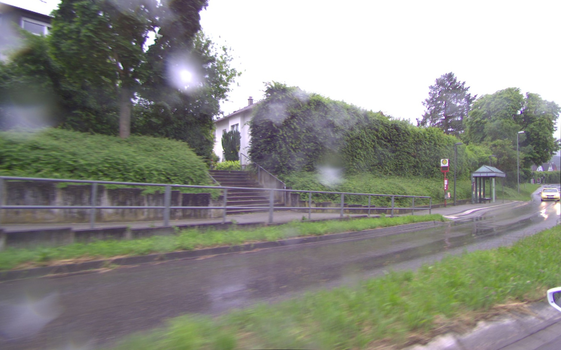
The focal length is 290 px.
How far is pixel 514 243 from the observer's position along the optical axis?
547 centimetres

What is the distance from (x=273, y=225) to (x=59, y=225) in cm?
514

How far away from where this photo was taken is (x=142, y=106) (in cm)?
1500

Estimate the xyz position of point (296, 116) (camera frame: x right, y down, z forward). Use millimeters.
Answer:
(688, -2844, 13948)

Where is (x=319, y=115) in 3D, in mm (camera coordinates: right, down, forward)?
(1896, -3068, 14819)

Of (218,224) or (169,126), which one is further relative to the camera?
(169,126)

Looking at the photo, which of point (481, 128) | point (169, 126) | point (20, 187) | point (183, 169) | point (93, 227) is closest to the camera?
point (93, 227)

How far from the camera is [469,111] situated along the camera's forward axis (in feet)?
151

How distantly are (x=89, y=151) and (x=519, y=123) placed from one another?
60.4 m

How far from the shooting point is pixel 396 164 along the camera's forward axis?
2079 cm

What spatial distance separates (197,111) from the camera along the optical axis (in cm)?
1638

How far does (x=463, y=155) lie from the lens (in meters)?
30.3

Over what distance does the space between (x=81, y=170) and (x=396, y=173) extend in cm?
1896

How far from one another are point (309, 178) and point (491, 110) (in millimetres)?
44203

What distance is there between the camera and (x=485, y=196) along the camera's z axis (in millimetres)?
26479

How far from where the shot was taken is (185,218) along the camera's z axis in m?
8.94

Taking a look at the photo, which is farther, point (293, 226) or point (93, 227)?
point (293, 226)

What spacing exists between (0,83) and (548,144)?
58853 mm

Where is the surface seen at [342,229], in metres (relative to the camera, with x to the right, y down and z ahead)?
(1.84, 1.55, 8.91)

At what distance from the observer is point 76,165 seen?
7.85 metres

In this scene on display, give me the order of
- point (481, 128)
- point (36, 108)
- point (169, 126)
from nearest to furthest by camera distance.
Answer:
point (36, 108) < point (169, 126) < point (481, 128)

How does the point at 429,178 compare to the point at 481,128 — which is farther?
the point at 481,128

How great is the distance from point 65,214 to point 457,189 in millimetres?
26129
